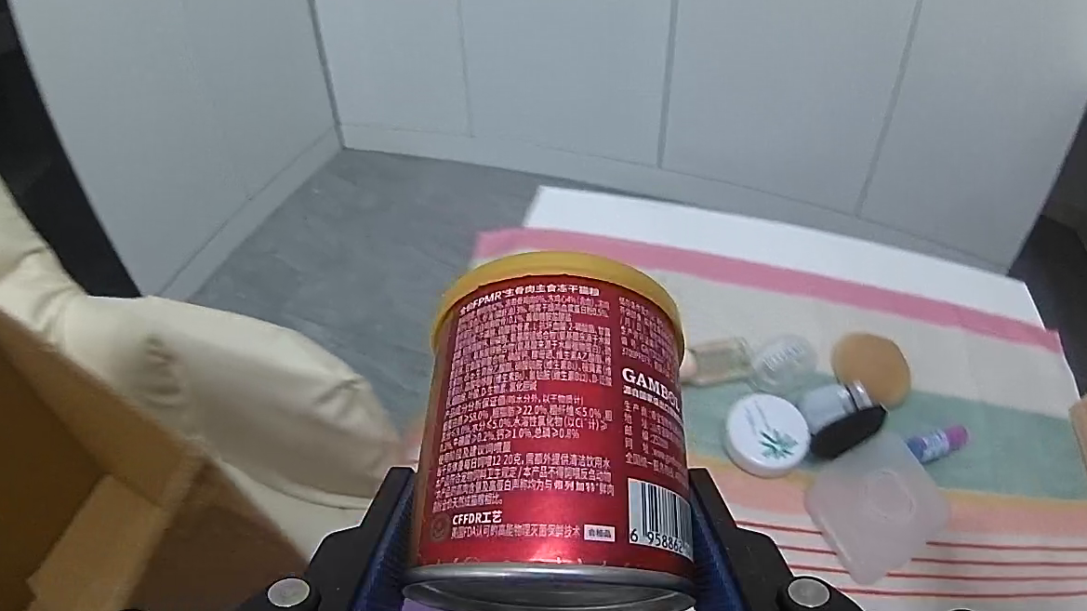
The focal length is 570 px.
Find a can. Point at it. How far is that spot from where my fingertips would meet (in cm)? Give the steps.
Where the fingertips would meet: pixel (542, 486), depth ≈ 13.1 cm
Can: pixel (550, 496), depth ≈ 8.7 cm
Ahead = object depth − fingertip depth = 8.7 − 13.1 = -4.4 cm
Right of the fingertips ≈ 0.1 cm
Down from the fingertips ≈ -1.0 cm
Total distance = √(ahead² + right² + down²) = √((-4.4)² + 0.1² + (-1.0)²) = 4.5 cm
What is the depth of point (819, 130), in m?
1.03
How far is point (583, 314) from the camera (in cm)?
10.5
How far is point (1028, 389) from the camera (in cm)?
36.8
